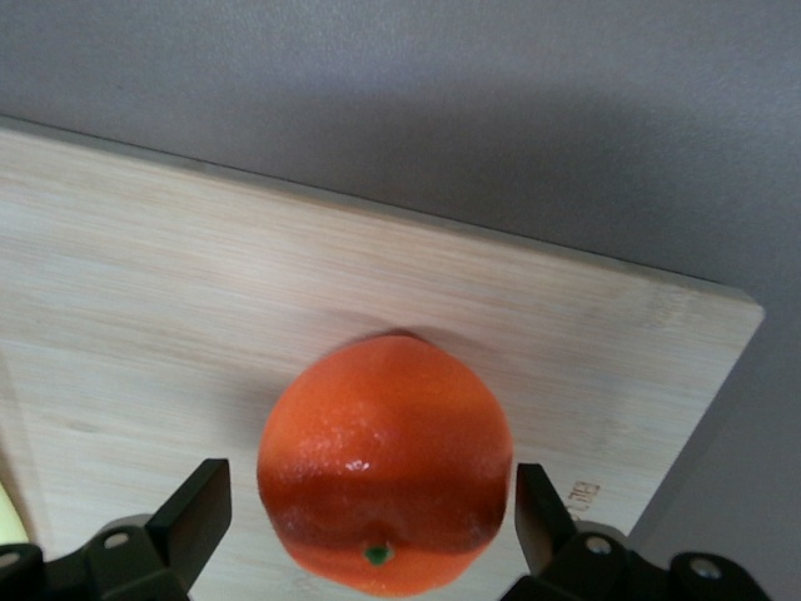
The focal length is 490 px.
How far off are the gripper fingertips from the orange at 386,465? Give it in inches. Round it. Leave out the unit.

2

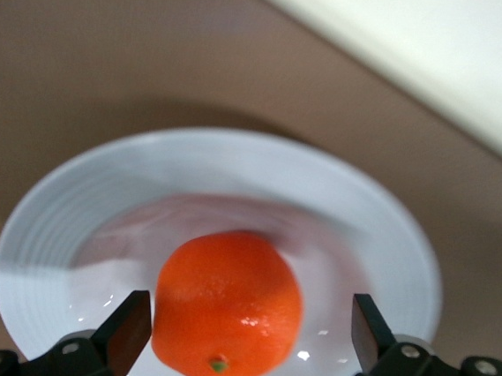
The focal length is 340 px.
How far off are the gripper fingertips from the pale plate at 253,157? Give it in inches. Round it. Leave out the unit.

3

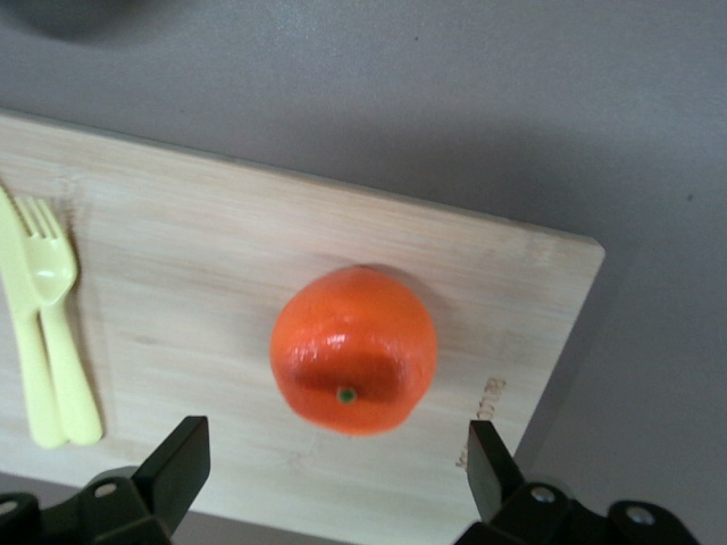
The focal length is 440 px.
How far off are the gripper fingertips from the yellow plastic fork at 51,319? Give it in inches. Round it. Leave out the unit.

7

